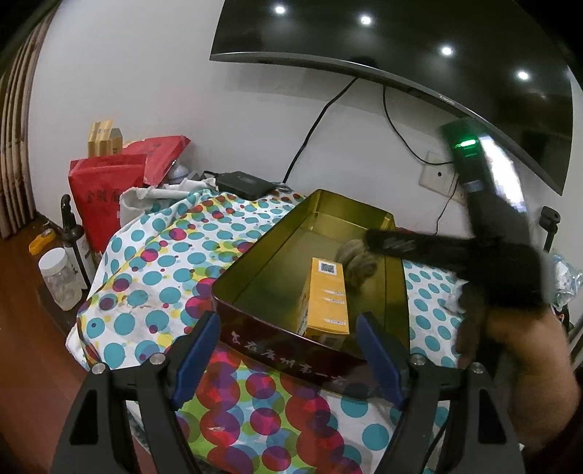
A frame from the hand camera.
A string stretched from the point at [426, 199] to the yellow box @ [326, 299] would measure forty-five centimetres.
The yellow box @ [326, 299] is at a depth of seventeen centimetres.
By my estimate, the point at [348, 87] is thirty-six centimetres from the camera.
Along the camera's viewing axis, the point at [426, 199] is forty-six centimetres out.
The scene depth at the point at [189, 403] is twelve centimetres.
